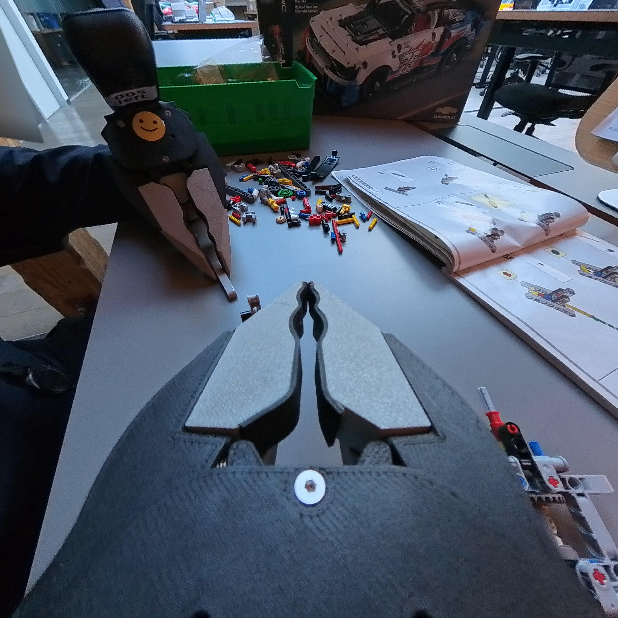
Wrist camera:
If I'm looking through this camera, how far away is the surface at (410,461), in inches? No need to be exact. The depth is 2 in.
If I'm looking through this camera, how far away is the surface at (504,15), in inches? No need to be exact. The depth is 59 in.
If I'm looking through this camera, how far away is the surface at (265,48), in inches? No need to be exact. The depth is 20 in.
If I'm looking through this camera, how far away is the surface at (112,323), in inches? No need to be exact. The depth is 9 in.
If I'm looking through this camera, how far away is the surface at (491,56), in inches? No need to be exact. The depth is 126 in.
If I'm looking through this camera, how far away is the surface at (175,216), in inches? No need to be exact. The depth is 9 in.
